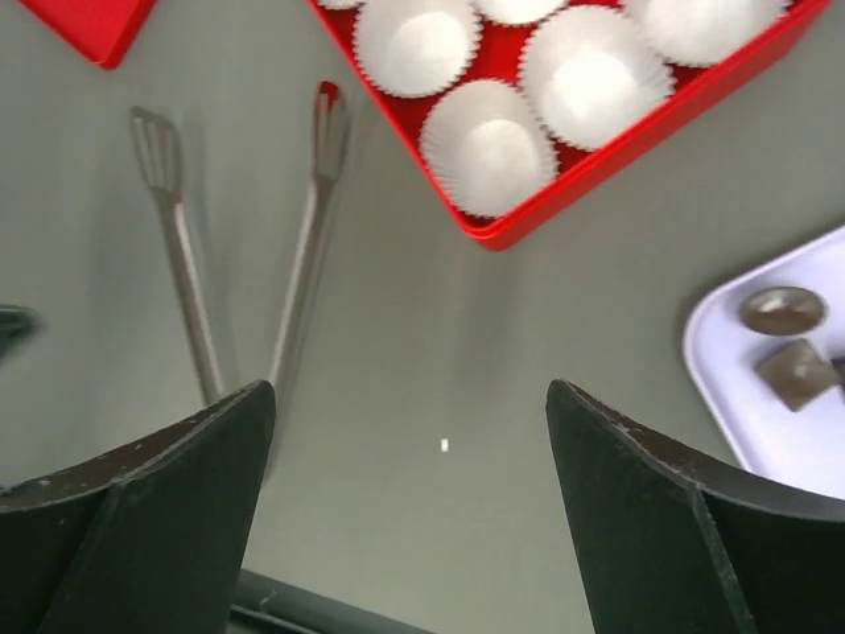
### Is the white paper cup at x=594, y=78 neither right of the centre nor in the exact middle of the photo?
no

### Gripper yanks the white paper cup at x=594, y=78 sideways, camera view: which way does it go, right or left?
left

